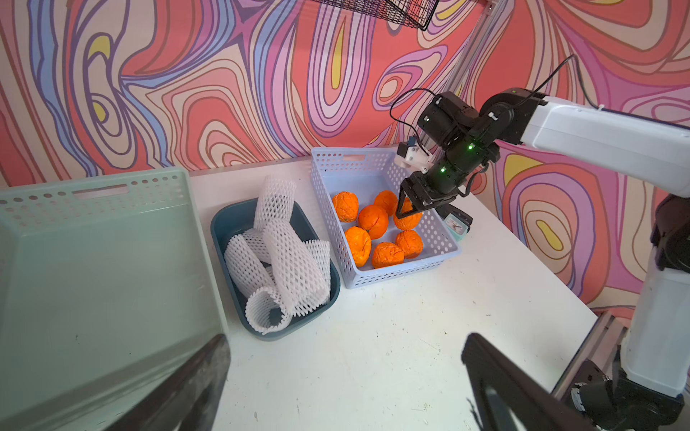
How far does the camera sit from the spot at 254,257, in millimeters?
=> 392 millimeters.
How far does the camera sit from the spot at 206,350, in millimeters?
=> 82 millimeters.
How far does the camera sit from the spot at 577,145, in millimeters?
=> 318 millimeters.
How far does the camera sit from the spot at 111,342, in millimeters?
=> 332 millimeters.
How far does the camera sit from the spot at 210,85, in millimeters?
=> 491 millimeters.
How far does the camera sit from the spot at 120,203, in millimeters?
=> 430 millimeters.
